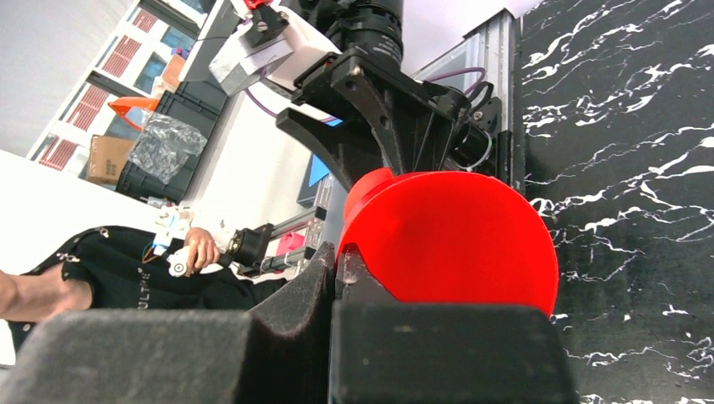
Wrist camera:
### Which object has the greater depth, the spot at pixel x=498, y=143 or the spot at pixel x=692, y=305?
the spot at pixel x=498, y=143

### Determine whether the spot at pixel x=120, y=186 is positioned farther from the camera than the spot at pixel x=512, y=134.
yes

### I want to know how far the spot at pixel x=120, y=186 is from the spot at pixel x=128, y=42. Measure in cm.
around 113.4 cm

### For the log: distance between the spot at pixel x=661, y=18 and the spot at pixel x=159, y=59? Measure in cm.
around 286.8 cm

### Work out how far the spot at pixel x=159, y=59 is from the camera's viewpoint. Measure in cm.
around 254.3 cm

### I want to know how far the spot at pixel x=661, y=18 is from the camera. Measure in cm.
around 41.6 cm

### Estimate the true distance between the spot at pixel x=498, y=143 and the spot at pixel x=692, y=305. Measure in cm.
around 30.7 cm

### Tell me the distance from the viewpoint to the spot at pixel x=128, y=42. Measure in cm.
around 246.2 cm

